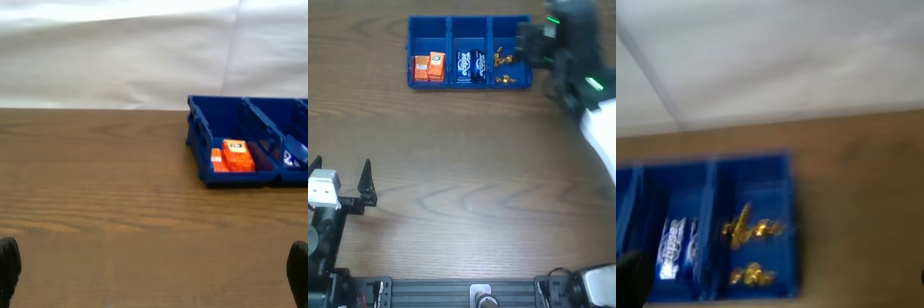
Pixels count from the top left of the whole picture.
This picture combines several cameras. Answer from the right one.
Side offset from my fingertips to the gold candies near (746, 229)? Roughly is fine. Answer: left: 6 centimeters
How far the fingers are from the tray near (711, 223)? Roughly is fine. Answer: ~24 centimeters
Is the gold candies near (746, 229) still farther away than 9 centimeters along the line the tool tip is pointing? Yes or no? Answer: yes
